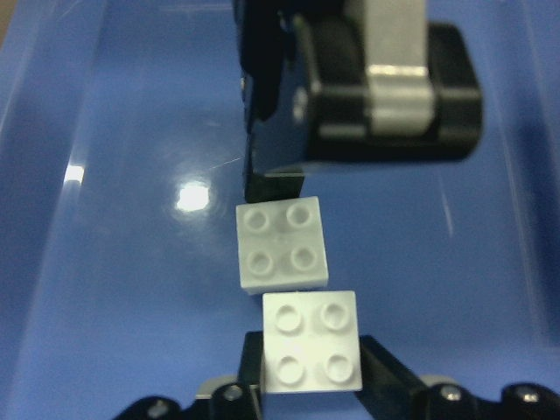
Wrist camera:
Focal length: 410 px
1. in the cam frame, jaws up or down toward the block at [310, 327]
up
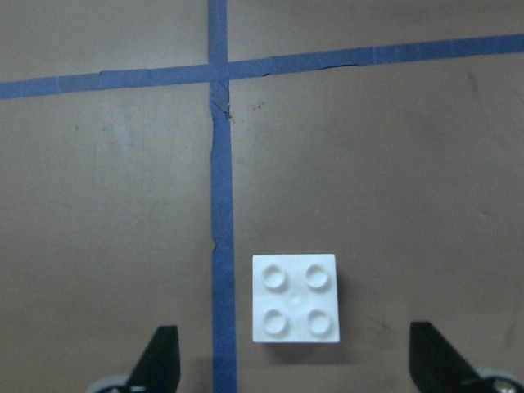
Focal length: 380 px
2. in the cam frame, jaws up or down toward the block at [295, 302]
up
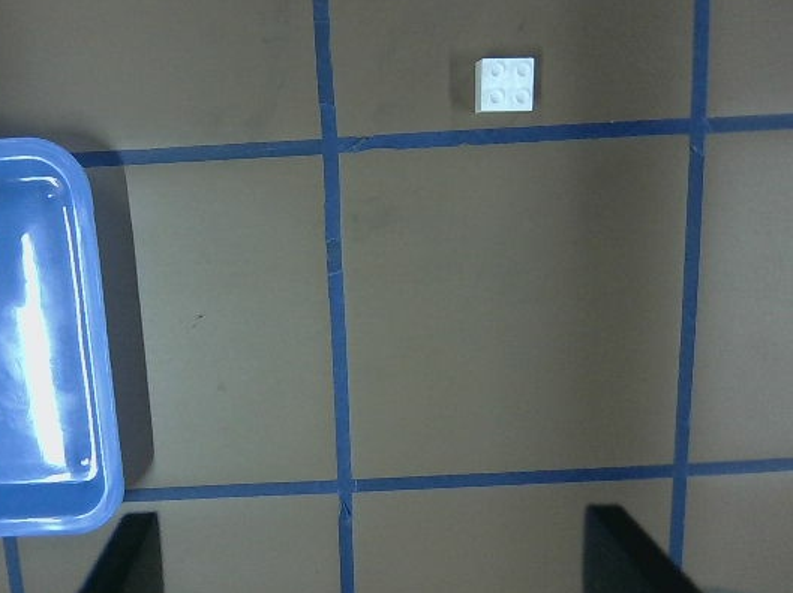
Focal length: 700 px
3. in the cam frame, jaws up or down toward the block at [504, 78]
up
